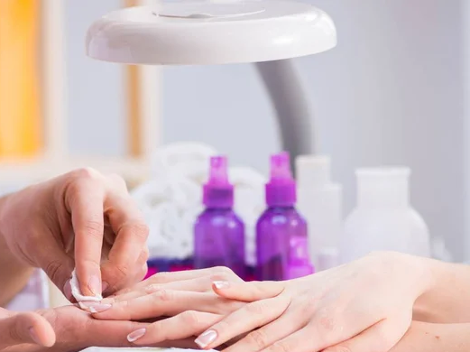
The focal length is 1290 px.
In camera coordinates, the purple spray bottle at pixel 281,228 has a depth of 1255 mm.
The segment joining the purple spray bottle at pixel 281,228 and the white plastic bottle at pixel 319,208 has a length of 87 mm.
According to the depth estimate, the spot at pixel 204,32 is 938 mm from the camera.
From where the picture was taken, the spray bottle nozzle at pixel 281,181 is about 1238 mm away.
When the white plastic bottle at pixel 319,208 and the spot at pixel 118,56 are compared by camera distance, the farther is the white plastic bottle at pixel 319,208.
